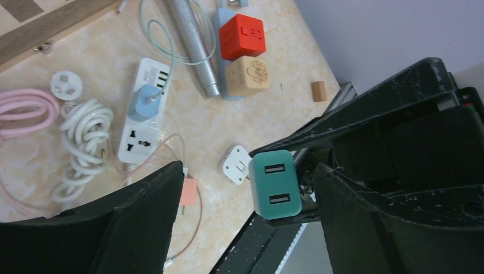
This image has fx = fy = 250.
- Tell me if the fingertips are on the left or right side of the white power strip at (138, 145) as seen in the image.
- right
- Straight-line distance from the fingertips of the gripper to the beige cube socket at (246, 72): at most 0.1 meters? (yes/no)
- no
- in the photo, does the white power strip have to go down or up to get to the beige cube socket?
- up
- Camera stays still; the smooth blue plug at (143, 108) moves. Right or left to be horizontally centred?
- right
